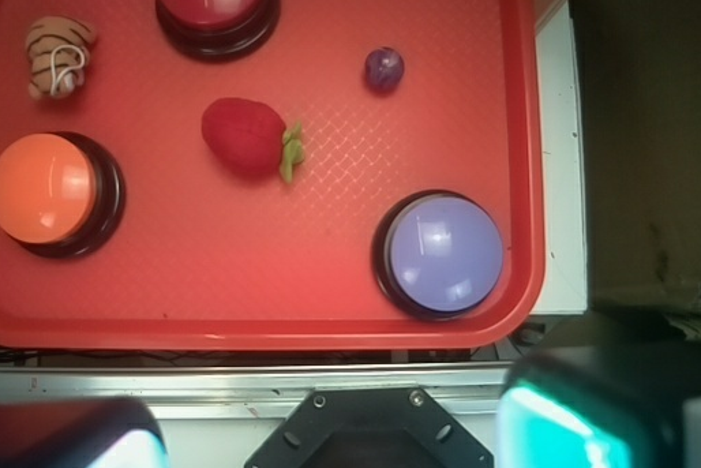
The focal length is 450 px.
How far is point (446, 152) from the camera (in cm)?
28.9
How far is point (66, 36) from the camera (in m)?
0.264
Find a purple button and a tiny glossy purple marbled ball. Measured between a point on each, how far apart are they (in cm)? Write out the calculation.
Purple button: pixel (442, 254), depth ≈ 25.5 cm
Tiny glossy purple marbled ball: pixel (385, 67), depth ≈ 27.5 cm
Offset across the image ≈ 12.0 cm
Depth offset = 27.5 - 25.5 = 2.0 cm
Distance = √(offset across the image² + depth offset²) = √(12.0² + 2.0²) = 12.2 cm
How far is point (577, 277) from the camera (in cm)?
30.0
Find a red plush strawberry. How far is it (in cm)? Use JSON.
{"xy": [247, 137], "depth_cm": 25.9}
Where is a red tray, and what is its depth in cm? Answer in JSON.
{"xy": [247, 307], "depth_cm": 28.0}
